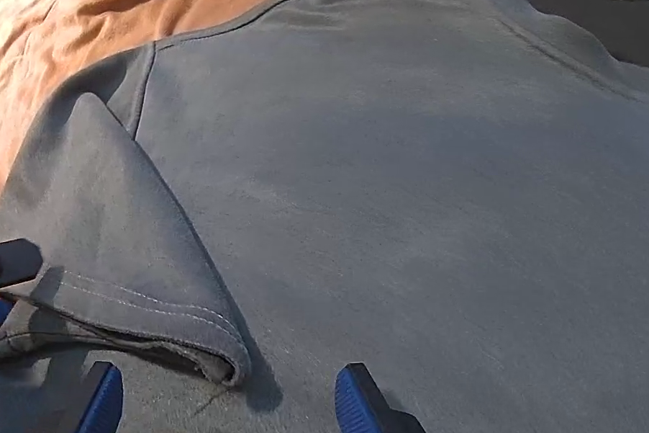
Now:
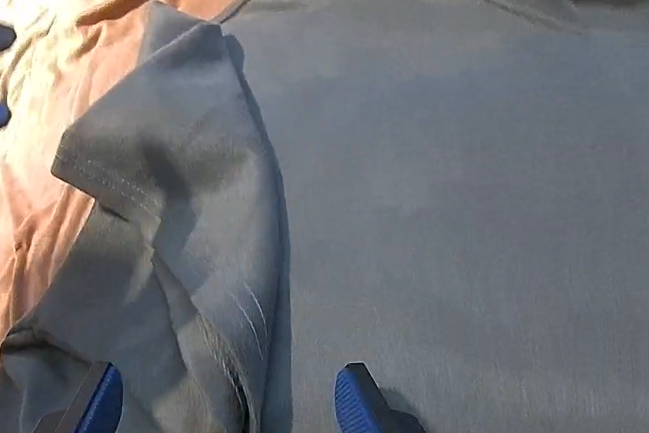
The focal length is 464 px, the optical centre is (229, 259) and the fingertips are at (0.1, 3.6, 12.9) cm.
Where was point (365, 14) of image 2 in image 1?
[399, 41]
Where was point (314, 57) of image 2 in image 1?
[339, 78]
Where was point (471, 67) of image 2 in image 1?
[508, 113]
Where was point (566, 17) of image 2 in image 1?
[609, 74]
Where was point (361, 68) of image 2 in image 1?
[391, 97]
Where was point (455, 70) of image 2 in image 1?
[490, 114]
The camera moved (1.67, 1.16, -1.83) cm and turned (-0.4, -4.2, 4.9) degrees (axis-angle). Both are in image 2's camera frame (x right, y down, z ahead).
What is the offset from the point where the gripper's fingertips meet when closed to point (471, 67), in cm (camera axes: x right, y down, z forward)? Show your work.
Same point in image 1: (508, 113)
Lens distortion: too large to triangulate
Depth by eye ≈ 15.5 cm
Right of the camera ≈ 9.7 cm
Down from the camera ≈ -7.7 cm
From the fingertips = (right, down, depth) − fingertips = (9.7, -7.7, 15.5) − (0.1, 3.6, 12.9) = (9.6, -11.3, 2.6) cm
Is that point where the fingertips would close? no
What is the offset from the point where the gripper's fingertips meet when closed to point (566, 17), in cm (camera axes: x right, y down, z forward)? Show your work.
Same point in image 1: (609, 74)
Lens distortion: too large to triangulate
Depth by eye ≈ 13.7 cm
Right of the camera ≈ 14.4 cm
Down from the camera ≈ -10.3 cm
From the fingertips = (right, down, depth) − fingertips = (14.4, -10.3, 13.7) − (0.1, 3.6, 12.9) = (14.3, -13.9, 0.8) cm
Is that point where the fingertips would close? no
